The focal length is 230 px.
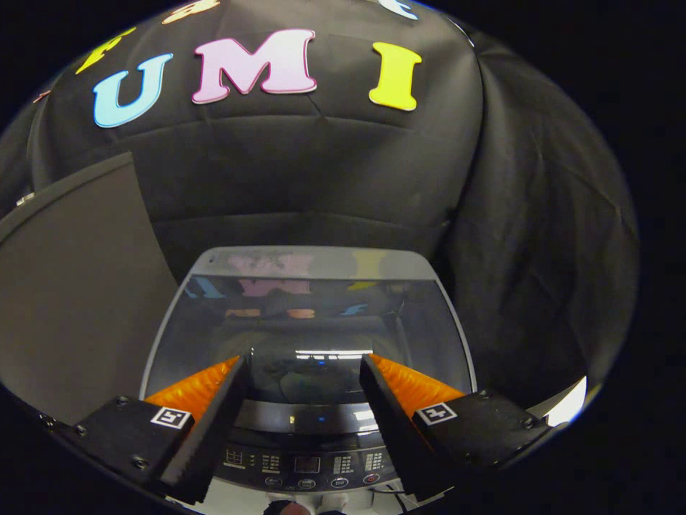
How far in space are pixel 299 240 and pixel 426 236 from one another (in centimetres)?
36.6

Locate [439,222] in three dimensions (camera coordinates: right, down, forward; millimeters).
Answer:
(282, -117, 631)

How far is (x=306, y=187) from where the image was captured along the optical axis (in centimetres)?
51.1

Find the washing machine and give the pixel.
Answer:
(306, 401)

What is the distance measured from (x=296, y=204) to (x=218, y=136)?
0.858ft

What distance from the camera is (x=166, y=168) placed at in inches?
15.42

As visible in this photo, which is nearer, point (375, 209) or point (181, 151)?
point (181, 151)

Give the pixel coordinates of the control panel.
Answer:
(303,465)

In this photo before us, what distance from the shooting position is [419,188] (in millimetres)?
552

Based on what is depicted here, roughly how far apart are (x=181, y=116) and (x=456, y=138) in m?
0.641

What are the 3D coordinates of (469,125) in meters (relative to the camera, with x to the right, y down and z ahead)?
(0.343, -0.383, 0.437)

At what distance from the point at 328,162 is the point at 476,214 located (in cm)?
40.7

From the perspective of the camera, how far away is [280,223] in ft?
1.833

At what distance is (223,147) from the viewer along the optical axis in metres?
0.404

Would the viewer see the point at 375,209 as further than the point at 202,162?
Yes

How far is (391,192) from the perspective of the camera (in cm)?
55.0

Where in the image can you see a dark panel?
[63, 300]

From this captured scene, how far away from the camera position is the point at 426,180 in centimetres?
53.9

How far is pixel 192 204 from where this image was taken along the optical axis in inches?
18.54

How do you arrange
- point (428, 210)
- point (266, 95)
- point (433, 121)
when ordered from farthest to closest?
point (428, 210), point (433, 121), point (266, 95)
